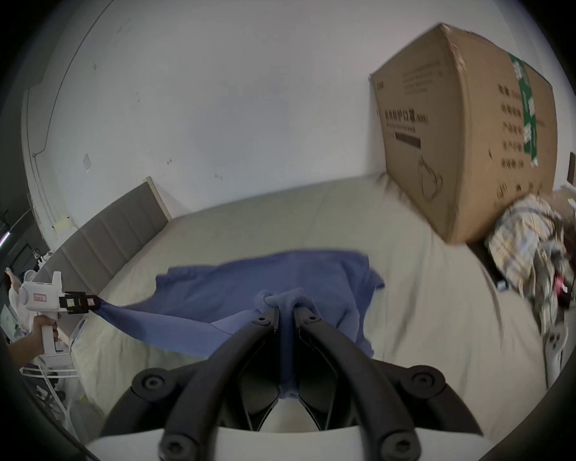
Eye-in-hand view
distance from camera to the spot at (165, 253)	72.0 cm
distance from camera to the spot at (200, 304)	37.8 cm
distance from camera to the spot at (365, 345)	23.1 cm
